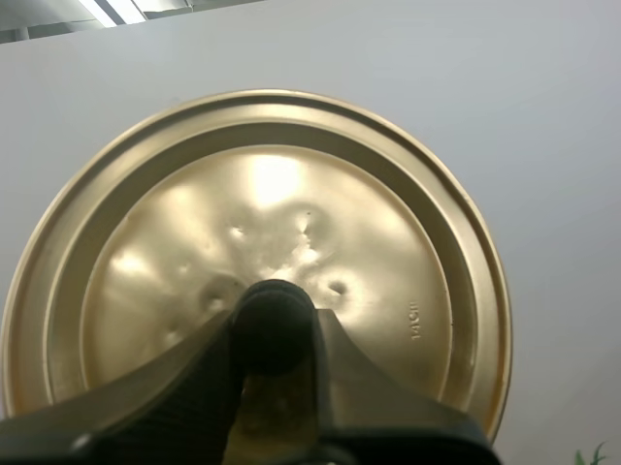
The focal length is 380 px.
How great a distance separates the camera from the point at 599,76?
0.418 meters

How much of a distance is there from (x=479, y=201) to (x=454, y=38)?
7.37 inches

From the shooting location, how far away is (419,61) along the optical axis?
1.378 feet

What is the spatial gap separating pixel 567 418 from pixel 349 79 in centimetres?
46.0

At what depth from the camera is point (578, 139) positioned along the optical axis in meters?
0.415

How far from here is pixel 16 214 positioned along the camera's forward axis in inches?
15.81

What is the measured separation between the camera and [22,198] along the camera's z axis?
0.403 metres

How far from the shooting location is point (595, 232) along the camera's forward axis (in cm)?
41.6

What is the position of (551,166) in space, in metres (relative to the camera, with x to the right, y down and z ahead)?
(0.258, -0.072, 0.413)

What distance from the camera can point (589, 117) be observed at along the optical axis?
0.416 metres

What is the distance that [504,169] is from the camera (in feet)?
1.350

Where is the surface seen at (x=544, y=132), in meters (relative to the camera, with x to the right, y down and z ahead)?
(0.252, -0.110, 0.414)

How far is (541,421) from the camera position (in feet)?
1.410

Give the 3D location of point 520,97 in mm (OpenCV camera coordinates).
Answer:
(226, -150, 416)

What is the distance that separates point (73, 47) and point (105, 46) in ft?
0.119

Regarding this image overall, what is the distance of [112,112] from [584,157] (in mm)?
526

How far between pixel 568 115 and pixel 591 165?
0.061 m

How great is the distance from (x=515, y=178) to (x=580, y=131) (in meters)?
0.092
